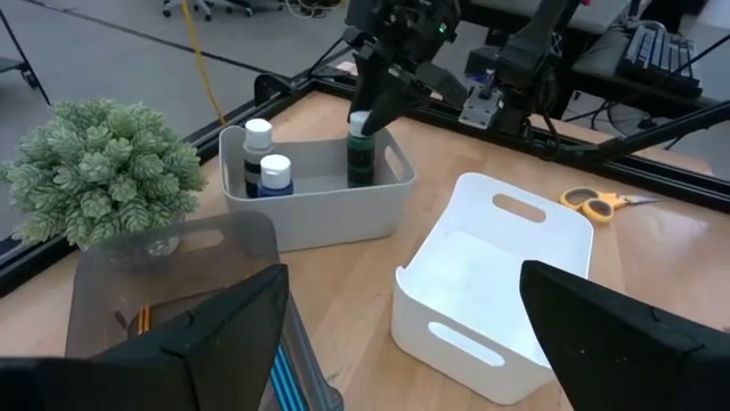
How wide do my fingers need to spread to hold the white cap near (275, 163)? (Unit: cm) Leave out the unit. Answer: 2.5
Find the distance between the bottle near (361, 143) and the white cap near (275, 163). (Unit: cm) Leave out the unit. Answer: 12.7
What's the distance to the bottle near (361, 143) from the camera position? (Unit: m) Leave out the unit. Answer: 0.431
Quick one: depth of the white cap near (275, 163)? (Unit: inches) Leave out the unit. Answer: 13.2
